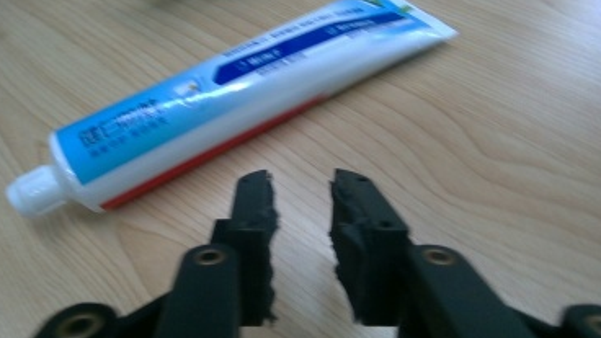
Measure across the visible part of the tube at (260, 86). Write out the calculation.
Physical span: about 21.1 cm
Edges: (12, 203), (422, 11)
Apparent span = sqrt((422 - 12)^2 + (203 - 11)^2) = 453 px
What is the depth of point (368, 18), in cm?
17.3
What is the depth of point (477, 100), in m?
0.164
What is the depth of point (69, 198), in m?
0.149
